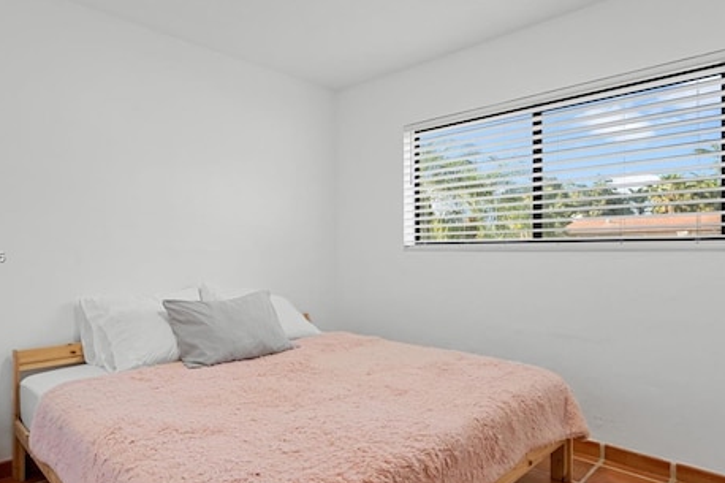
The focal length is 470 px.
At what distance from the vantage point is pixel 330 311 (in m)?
4.07

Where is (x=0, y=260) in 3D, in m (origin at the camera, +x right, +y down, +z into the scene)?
(-1.84, 0.10, 2.21)

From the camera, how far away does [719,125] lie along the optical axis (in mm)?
2576

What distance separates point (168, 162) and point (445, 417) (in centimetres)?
228

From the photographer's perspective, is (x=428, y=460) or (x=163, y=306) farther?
(x=163, y=306)

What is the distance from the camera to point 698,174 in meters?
2.62

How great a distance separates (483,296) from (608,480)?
3.93 ft

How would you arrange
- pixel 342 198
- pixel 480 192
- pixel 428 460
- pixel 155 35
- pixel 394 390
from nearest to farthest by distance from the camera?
pixel 428 460 < pixel 394 390 < pixel 155 35 < pixel 480 192 < pixel 342 198

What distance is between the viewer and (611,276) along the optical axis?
2773 millimetres

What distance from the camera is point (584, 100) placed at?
297 centimetres

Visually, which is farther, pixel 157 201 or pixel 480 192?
pixel 480 192

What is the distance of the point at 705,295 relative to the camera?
2.52 m

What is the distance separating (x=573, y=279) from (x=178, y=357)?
2292 mm

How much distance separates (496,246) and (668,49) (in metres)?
1.34

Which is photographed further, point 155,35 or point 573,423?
point 155,35

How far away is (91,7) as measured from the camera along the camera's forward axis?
2593 mm

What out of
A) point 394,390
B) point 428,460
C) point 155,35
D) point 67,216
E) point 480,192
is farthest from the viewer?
point 480,192

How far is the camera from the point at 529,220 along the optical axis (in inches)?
125

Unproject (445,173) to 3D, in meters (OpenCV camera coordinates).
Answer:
(0.59, -0.50, 3.61)

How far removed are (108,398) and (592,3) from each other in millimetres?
3195

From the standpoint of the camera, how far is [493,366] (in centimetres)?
243

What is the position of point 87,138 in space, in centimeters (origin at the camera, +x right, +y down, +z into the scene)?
(-157, -59, 256)

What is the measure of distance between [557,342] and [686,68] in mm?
1570
